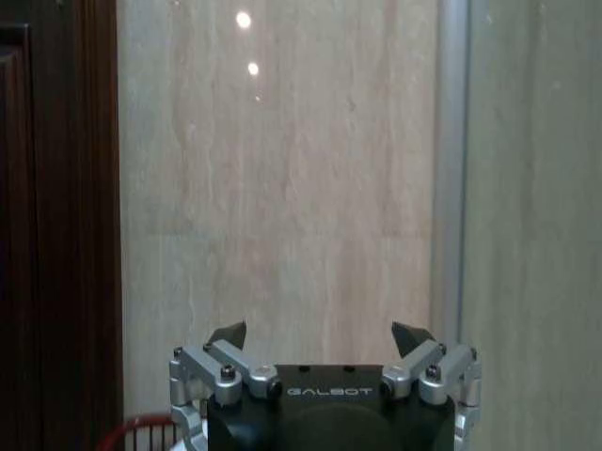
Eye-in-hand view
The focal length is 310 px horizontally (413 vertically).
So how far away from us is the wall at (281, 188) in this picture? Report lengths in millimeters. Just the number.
463
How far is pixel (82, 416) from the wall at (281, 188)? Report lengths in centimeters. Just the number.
45.2
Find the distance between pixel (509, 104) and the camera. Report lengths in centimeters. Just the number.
48.7
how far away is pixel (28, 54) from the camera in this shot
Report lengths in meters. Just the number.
0.515
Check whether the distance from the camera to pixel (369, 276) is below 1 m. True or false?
true
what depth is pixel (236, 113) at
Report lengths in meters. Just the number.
0.459
